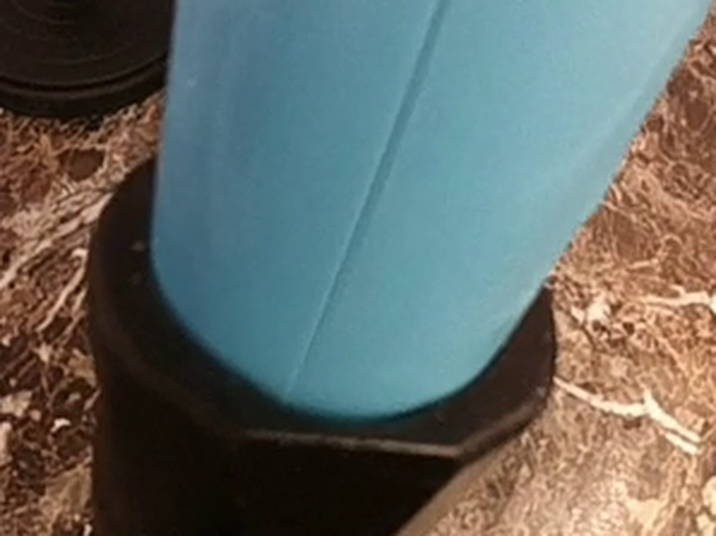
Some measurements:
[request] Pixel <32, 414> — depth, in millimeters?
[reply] roughly 242mm
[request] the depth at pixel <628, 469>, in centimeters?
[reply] roughly 28.4cm
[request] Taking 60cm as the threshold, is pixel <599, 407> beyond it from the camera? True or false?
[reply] false
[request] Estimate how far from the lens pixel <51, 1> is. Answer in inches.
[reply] roughly 11.9in
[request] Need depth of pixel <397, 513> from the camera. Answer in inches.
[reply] roughly 2.6in
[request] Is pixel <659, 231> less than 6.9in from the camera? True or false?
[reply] false
